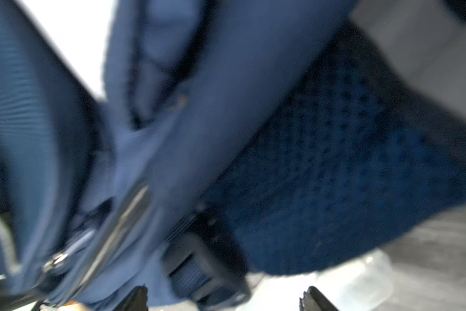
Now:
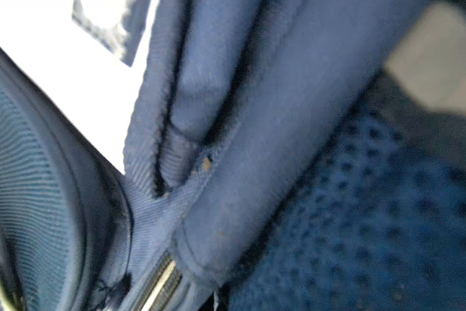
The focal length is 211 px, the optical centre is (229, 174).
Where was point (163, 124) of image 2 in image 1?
moved
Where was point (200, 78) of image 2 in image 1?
moved
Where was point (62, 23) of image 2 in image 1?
out of view
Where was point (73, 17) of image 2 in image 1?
out of view
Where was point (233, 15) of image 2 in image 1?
out of view
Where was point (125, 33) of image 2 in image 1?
out of view
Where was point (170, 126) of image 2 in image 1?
moved
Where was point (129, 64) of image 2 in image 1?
out of view
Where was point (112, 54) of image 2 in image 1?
out of view
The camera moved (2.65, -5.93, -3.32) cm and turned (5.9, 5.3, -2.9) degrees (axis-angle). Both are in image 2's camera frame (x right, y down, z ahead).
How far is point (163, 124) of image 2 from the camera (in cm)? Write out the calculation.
Match in image 1: it moved, so can't triangulate
Depth by eye ≈ 5.8 cm
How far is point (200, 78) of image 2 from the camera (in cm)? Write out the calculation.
Match in image 1: it moved, so can't triangulate
Depth by eye ≈ 5.4 cm
